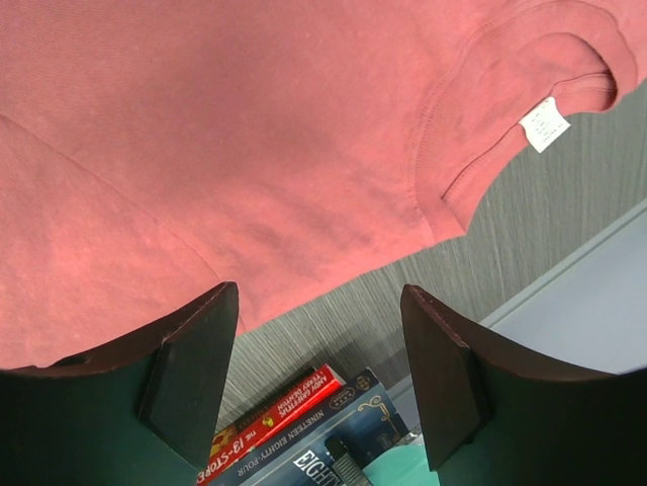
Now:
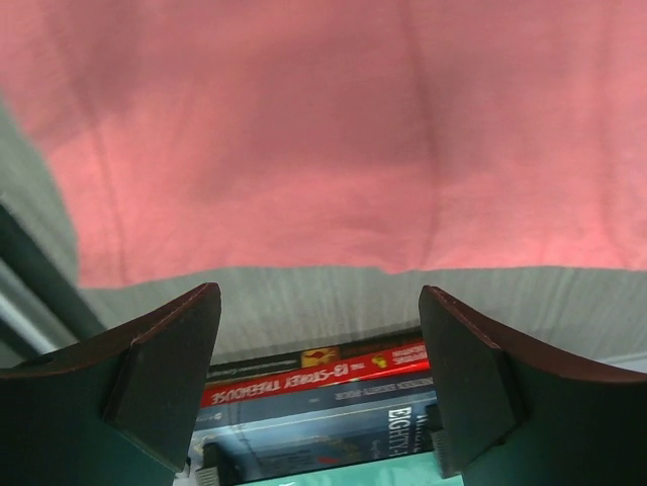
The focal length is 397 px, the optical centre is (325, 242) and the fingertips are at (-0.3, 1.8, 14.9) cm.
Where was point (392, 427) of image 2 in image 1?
[311, 474]
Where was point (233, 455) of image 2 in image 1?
out of view
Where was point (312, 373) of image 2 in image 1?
[215, 460]
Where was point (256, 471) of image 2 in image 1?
out of view
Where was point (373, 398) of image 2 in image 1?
[270, 459]
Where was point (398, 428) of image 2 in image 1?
[318, 472]
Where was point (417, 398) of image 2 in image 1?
[309, 440]
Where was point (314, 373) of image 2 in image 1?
[217, 459]
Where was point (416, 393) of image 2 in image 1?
[304, 436]
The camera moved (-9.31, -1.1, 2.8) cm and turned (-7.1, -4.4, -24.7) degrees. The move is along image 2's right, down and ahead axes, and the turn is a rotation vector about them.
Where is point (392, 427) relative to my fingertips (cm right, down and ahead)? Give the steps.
Same point in image 1: (311, 474)
Lens distortion: small
With the camera's turn undone = (311, 474) rotated by (7.1, 4.4, 24.7) degrees = (261, 393)
Disparity in x = 261 - 392 = -131 px
Pixels from centre = 261 - 325 = -64 px
Depth = (focal length * move right - pixels from centre * move ahead) / disparity = (397 * (-9.31) - (-64) * 2.8) / (-131) = (-3696.07 - (-179.2)) / (-131) = -3516.87 / (-131) = 26.8 cm
Right of the camera = (x - centre x) * depth / focal length = (392 - 325) * 26.8 / 397 = 4.5 cm
Down from the camera = (y - centre y) * depth / focal length = (427 - 242) * 26.8 / 397 = 12.5 cm
Offset = (right, down, depth) - fingertips = (4.5, 12.5, 26.8) - (-0.3, 1.8, 14.9) = (4.8, 10.7, 11.9) cm
Would the fingertips close on that exact spot? no
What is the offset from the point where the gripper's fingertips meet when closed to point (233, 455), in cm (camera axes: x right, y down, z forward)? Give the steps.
Same point in image 1: out of view, so can't triangulate
Depth by eye ~ 26.2 cm
Right of the camera = (x - centre x) * depth / focal length = (233 - 325) * 26.2 / 397 = -6.1 cm
Down from the camera = (y - centre y) * depth / focal length = (455 - 242) * 26.2 / 397 = 14.1 cm
Offset = (right, down, depth) - fingertips = (-6.1, 14.1, 26.2) - (-0.3, 1.8, 14.9) = (-5.8, 12.3, 11.3) cm
Would the fingertips close on that exact spot? no
